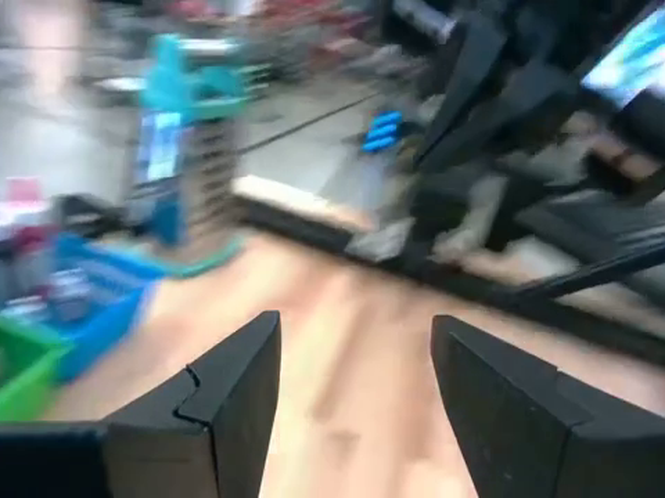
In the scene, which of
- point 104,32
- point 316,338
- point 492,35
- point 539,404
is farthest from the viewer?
point 104,32

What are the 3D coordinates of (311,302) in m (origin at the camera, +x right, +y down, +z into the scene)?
(-0.025, 0.062, 0.518)

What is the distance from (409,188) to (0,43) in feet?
16.242

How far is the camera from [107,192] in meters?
2.487

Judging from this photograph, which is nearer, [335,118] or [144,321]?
[144,321]

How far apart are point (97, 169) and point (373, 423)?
2.861m

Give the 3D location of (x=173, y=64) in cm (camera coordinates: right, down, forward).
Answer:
(-15.1, -17.6, 42.2)

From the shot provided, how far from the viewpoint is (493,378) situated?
77 millimetres

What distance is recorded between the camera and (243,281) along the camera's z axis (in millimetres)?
524

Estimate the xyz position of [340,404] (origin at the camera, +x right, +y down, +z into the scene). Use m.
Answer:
(0.006, 0.136, 0.391)

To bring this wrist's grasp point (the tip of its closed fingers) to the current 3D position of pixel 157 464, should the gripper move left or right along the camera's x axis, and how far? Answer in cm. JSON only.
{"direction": "left", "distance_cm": 2.3}

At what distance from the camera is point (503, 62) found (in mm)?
237

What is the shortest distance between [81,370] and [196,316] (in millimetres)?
122

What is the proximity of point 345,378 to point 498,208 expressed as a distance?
0.571 m

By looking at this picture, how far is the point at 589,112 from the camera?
0.232 metres

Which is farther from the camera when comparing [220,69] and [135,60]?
[135,60]

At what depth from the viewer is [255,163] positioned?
333.6 cm

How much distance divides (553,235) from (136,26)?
4.552m

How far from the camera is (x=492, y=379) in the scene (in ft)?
0.254

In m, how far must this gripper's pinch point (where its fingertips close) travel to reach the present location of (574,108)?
0.191

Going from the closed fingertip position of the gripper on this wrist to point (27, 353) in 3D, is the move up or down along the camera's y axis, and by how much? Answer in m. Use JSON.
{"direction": "down", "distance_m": 0.054}

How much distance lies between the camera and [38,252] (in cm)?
38.4

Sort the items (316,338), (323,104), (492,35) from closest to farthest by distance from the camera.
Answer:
(492,35) → (316,338) → (323,104)

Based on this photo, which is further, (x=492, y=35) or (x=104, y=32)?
(x=104, y=32)

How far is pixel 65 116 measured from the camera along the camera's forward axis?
3372 mm

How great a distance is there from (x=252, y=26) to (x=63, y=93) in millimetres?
2185

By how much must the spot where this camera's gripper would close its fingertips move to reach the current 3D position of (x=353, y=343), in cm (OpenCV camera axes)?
(1.6, 7.9, 35.9)
